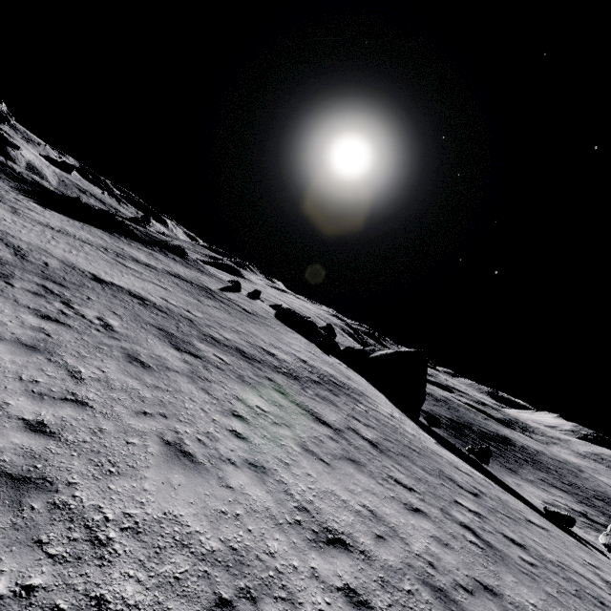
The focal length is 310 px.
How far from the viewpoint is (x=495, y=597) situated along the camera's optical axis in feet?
22.0

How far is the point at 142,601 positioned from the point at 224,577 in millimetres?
1100

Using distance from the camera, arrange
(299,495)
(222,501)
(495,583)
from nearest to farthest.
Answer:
(222,501) < (299,495) < (495,583)

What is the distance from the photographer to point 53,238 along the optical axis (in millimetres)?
19500

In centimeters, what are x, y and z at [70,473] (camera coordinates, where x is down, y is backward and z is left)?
(248, -452, 348)

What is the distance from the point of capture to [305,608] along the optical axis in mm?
4332

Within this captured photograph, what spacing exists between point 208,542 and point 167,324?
1099 centimetres

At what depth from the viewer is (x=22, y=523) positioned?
142 inches

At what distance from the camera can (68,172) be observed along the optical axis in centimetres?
6444

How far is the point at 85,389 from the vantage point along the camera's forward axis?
21.6ft

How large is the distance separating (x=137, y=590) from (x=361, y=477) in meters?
6.76

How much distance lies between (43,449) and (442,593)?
25.1ft

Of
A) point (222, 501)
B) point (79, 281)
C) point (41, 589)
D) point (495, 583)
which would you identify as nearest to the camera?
point (41, 589)

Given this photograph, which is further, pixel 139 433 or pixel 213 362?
pixel 213 362

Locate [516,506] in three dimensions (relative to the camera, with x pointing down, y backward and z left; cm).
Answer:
(890, -1353, -932)

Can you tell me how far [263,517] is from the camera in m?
5.58

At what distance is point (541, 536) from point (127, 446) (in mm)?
14879

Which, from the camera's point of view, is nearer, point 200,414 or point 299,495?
point 299,495

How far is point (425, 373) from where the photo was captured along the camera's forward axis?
34469mm

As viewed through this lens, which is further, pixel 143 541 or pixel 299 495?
pixel 299 495

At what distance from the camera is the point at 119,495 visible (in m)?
4.58

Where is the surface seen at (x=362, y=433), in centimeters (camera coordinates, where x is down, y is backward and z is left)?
(533, -1268, -236)

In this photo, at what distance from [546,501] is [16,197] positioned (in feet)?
231
